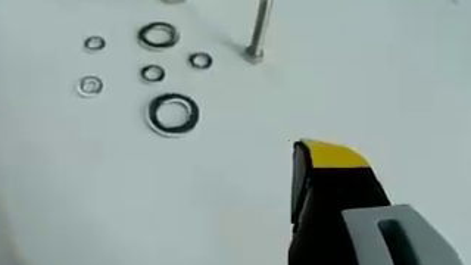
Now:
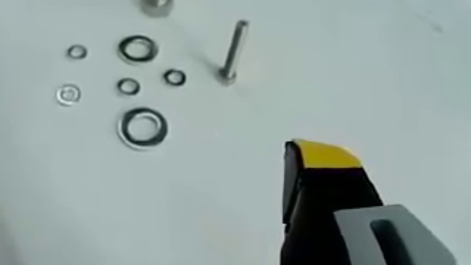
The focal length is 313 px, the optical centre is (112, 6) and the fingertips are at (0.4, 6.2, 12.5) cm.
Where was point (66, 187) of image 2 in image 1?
[94, 181]
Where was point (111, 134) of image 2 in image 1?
[138, 122]
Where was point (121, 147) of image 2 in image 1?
[150, 135]
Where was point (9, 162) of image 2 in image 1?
[29, 159]
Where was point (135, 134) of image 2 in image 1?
[164, 121]
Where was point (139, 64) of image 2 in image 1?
[161, 49]
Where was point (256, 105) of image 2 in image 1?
[286, 82]
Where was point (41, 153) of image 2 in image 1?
[64, 148]
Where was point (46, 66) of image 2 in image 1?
[63, 61]
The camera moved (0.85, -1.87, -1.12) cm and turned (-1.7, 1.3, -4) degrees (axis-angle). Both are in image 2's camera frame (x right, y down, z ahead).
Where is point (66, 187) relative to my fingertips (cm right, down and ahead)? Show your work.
Same point in image 1: (94, 181)
Lens distortion: too large to triangulate
Depth ≈ 17.6 cm
Right of the camera ≈ -2.9 cm
Down from the camera ≈ 11.6 cm
Offset = (right, down, depth) - fingertips = (-2.9, 11.6, 17.6) - (0.4, 6.2, 12.5) = (-3.3, 5.4, 5.1) cm
Between the fingers? no
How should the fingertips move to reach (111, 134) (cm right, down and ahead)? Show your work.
Same point in image 1: (138, 122)
Lens distortion: too large to triangulate
Depth ≈ 20.9 cm
Right of the camera ≈ -0.1 cm
Down from the camera ≈ 9.1 cm
Offset = (right, down, depth) - fingertips = (-0.1, 9.1, 20.9) - (0.4, 6.2, 12.5) = (-0.5, 2.9, 8.4) cm
Between the fingers? no
